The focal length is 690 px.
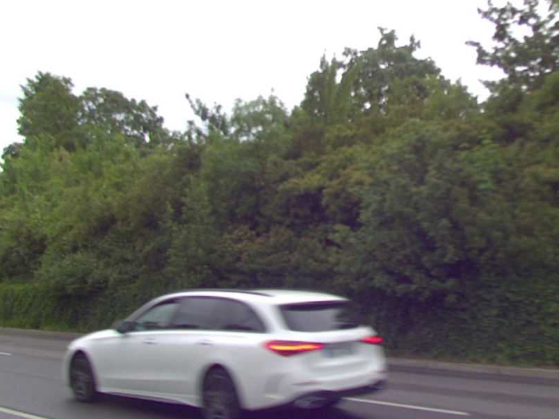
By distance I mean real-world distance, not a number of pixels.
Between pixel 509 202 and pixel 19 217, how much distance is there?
20615mm

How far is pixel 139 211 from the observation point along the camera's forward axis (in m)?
20.1

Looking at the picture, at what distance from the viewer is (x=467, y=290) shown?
40.0 feet

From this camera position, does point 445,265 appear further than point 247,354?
Yes

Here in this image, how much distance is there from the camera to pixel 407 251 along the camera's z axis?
40.8ft

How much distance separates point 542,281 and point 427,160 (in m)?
3.23

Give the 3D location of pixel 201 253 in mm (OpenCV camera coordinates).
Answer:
(-1797, 1039, 16515)

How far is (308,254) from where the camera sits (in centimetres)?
1549

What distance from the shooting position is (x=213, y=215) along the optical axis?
691 inches

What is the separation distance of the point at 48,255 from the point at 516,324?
54.8 feet

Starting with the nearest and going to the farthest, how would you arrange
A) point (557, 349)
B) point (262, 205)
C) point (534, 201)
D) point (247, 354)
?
point (247, 354)
point (557, 349)
point (534, 201)
point (262, 205)

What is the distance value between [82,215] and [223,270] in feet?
22.8

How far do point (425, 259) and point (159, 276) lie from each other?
9.20 m

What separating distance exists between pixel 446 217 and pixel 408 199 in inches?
40.2

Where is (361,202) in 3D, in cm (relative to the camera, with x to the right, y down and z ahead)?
(174, -14, 1466)

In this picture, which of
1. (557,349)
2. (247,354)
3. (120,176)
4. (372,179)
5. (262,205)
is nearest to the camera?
(247,354)

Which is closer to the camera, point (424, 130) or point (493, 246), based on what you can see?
point (493, 246)

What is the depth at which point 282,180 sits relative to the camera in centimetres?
1789

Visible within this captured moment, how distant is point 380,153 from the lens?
15.6 meters

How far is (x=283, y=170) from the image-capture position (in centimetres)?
1803

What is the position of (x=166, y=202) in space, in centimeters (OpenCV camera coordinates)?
(-274, -14, 1744)

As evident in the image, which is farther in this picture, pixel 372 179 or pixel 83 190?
pixel 83 190

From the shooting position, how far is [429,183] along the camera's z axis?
39.5 feet
